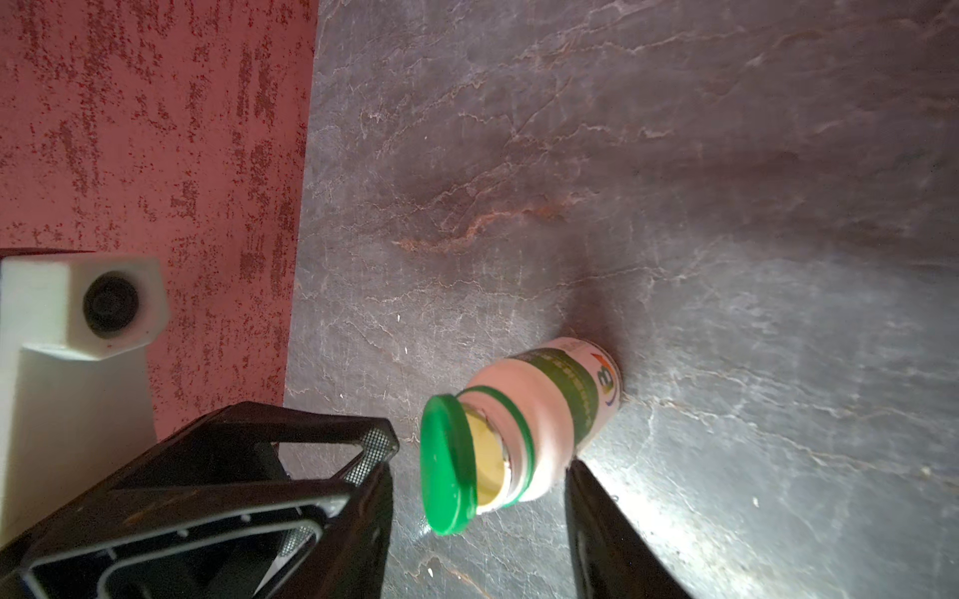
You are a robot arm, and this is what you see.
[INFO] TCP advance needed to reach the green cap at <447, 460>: 0.7cm.
